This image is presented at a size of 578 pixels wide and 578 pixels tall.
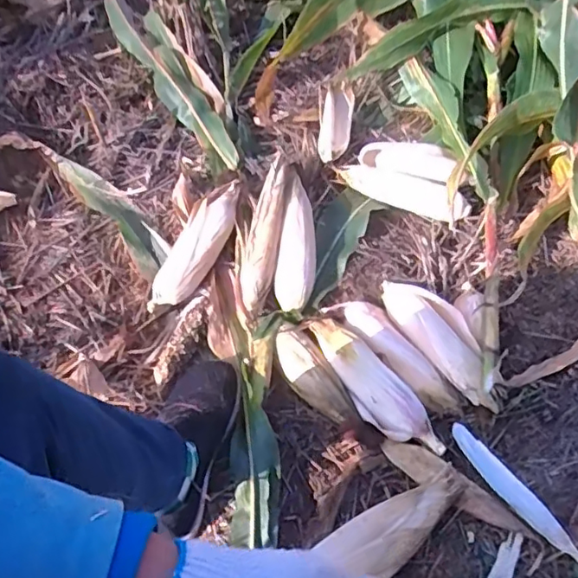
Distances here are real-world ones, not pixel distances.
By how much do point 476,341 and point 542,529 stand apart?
26.1cm

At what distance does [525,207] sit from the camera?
1.061 metres

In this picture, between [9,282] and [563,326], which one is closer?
[563,326]

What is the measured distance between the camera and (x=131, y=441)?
1.868ft

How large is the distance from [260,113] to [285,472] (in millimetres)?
744

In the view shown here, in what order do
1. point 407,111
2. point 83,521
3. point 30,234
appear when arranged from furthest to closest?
1. point 407,111
2. point 30,234
3. point 83,521

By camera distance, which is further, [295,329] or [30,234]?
[30,234]

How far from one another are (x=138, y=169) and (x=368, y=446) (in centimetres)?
69.5

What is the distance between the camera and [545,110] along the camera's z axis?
103.1 cm

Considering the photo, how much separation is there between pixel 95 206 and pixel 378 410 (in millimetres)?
656

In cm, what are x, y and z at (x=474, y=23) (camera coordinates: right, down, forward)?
(38.7, -55.2, 122.4)

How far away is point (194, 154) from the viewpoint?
1133 millimetres

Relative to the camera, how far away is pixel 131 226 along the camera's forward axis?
1.060 metres

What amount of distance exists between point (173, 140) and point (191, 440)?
641mm

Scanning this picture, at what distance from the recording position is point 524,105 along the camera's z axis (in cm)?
100.8

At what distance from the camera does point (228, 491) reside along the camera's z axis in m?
0.751

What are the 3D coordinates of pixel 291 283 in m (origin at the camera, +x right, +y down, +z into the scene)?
(0.004, -0.009, 0.926)

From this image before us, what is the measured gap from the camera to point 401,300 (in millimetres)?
922

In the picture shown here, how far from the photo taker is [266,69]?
1.247 metres

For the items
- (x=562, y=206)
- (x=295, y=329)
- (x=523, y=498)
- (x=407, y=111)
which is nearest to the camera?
(x=523, y=498)

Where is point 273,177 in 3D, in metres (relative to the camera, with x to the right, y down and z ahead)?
(-0.025, -0.188, 0.993)

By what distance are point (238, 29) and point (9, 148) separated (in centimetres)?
56.5
